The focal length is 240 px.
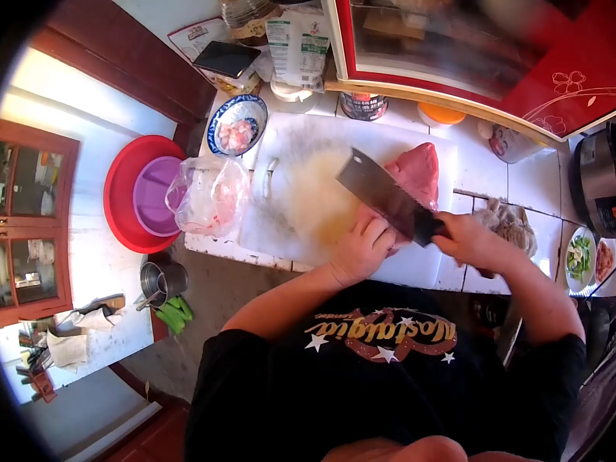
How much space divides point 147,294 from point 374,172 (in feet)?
6.095

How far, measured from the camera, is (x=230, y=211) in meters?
0.463

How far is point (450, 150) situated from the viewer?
0.401 metres

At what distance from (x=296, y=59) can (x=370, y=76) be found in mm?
135

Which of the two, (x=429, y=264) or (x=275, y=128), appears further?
(x=275, y=128)

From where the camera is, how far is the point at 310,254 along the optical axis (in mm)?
458

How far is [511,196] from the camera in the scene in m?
0.372

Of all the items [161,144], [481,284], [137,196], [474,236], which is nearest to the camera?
[474,236]

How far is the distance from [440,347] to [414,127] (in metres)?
0.412

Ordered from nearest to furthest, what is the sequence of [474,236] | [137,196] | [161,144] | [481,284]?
[474,236], [481,284], [137,196], [161,144]

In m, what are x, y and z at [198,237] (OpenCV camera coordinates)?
(-0.270, 0.016, 0.535)

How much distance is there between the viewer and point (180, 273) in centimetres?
153.1

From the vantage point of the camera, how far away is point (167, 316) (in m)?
1.553

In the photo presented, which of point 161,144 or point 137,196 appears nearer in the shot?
point 137,196

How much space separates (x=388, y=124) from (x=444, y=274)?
32.7cm

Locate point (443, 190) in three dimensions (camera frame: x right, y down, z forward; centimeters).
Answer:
(26.4, -8.2, 40.5)

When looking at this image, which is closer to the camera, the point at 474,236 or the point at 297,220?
the point at 474,236

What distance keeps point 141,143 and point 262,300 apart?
60.86 inches

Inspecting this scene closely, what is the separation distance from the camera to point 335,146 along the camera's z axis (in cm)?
43.9

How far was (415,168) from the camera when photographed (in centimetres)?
35.5

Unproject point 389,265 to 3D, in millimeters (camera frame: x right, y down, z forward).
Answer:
(147, 62, 405)

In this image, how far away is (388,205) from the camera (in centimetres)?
37.3

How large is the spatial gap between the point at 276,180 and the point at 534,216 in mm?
588
